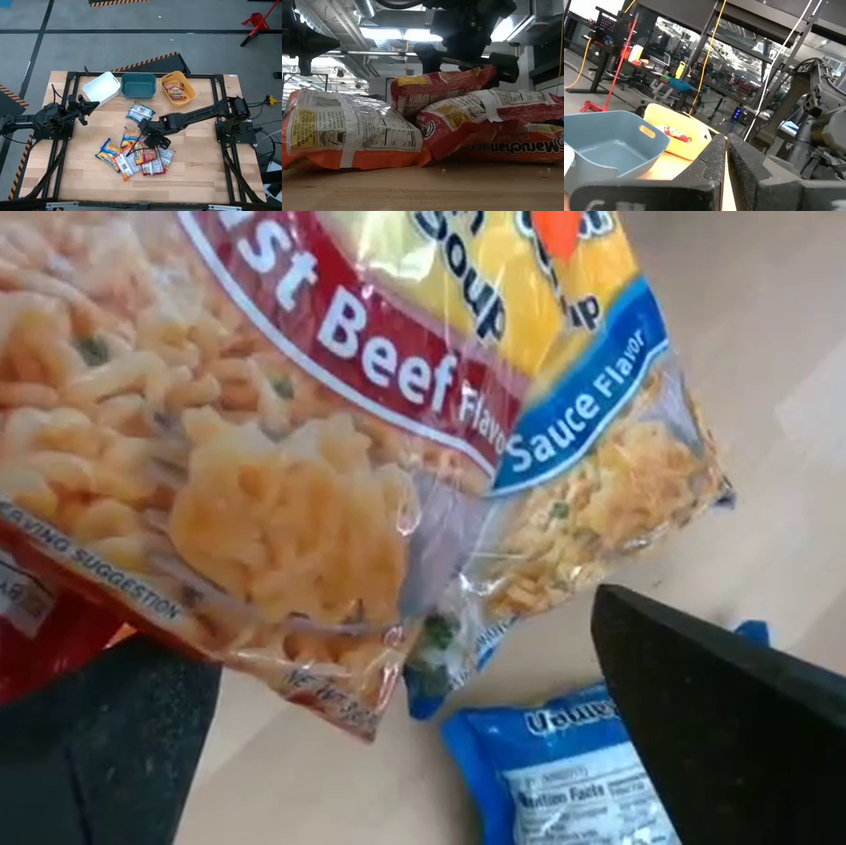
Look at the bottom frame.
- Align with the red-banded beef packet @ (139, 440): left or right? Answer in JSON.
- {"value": "left"}
